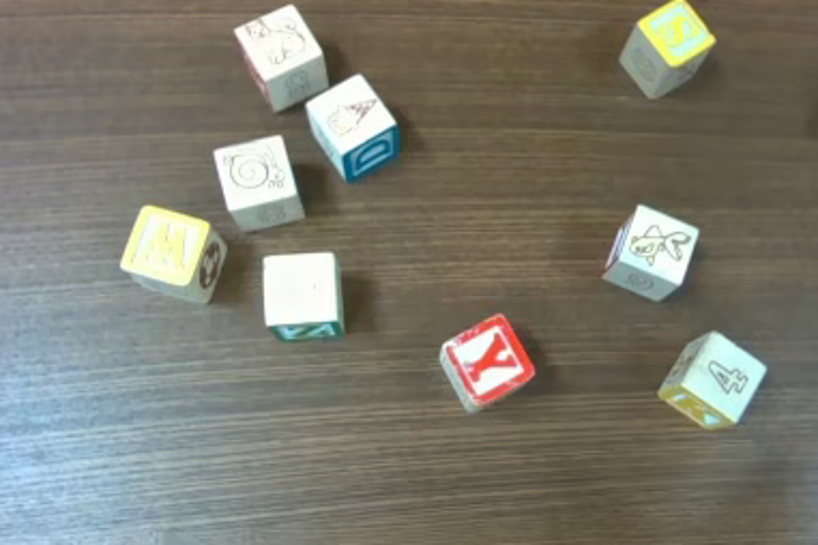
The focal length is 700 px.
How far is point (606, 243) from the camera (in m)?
0.341
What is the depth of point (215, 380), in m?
0.309
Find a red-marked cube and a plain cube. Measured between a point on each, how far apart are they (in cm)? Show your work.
Red-marked cube: pixel (484, 359), depth ≈ 29.1 cm
Plain cube: pixel (355, 127), depth ≈ 30.9 cm
Gap across the image ≈ 11.7 cm
Depth gap = 30.9 − 29.1 = 1.8 cm
Total distance = √(gap across the image² + depth gap²) = √(11.7² + 1.8²) = 11.8 cm
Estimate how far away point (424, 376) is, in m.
0.318
